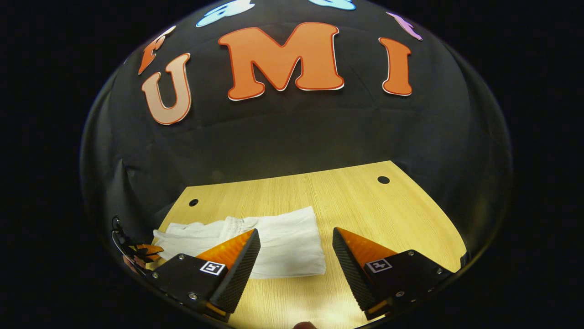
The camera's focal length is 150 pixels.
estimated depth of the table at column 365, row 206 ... 45 cm
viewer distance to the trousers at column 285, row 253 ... 31 cm
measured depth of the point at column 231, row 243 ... 11 cm
